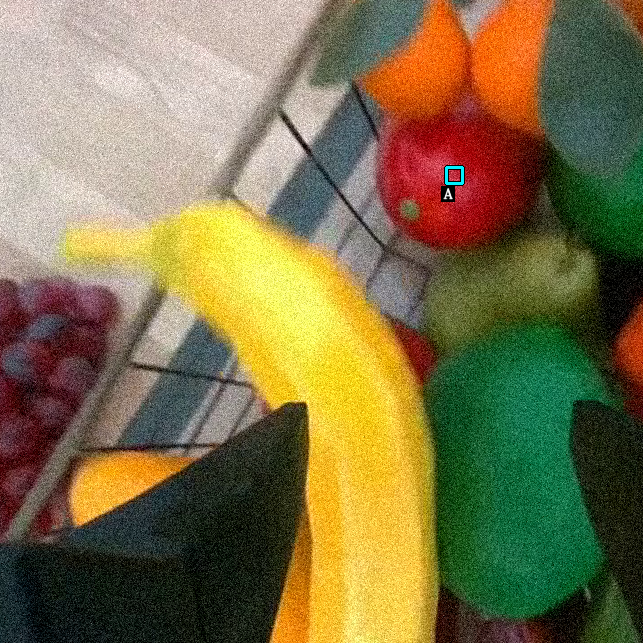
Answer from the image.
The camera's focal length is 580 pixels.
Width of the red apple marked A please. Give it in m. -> 0.056
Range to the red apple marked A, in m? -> 0.187
